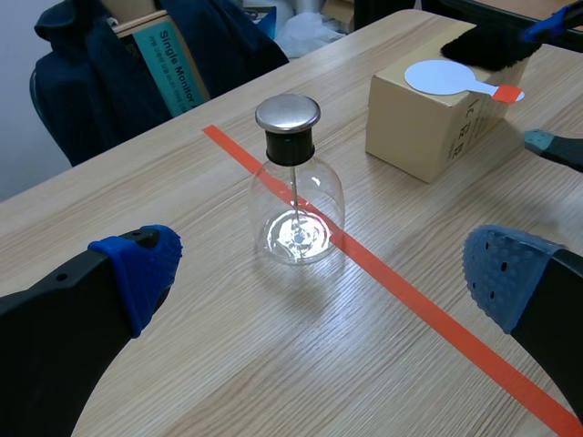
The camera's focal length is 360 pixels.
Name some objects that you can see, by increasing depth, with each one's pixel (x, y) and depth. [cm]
red tape strip: [543, 406]; 26.2 cm
black brush: [568, 152]; 30.5 cm
clear glass pump bottle: [296, 199]; 31.1 cm
red tape strip: [506, 94]; 33.4 cm
tan cardboard box: [422, 135]; 37.8 cm
black brush: [492, 47]; 38.2 cm
dark blue jacket: [93, 96]; 53.5 cm
tan cardboard box: [154, 40]; 55.0 cm
white plastic bag: [305, 33]; 212.1 cm

